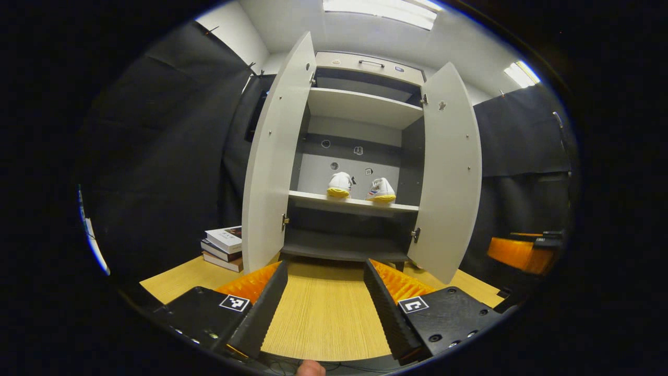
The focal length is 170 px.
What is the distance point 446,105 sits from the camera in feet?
1.20

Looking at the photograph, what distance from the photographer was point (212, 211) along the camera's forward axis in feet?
2.75

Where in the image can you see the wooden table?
(319, 318)

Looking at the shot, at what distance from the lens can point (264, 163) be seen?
11.91 inches

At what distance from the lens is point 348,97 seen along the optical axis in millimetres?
541

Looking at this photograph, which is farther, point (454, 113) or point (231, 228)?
point (231, 228)

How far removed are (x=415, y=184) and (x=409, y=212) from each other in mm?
124

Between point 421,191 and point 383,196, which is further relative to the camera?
point 421,191

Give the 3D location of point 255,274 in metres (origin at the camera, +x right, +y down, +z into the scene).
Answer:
(-0.062, 0.077, 0.109)

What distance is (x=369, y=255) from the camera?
1.682 feet

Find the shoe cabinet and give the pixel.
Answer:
(360,71)

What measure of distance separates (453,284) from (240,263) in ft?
2.63

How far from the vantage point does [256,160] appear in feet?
0.86

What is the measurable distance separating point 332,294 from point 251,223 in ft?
1.13

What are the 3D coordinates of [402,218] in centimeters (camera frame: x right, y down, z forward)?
(28.8, 13.1, 64.1)

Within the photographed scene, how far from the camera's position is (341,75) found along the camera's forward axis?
22.51 inches

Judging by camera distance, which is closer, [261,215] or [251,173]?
[251,173]

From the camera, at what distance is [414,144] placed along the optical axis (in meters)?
0.61

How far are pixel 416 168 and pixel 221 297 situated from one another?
669 mm
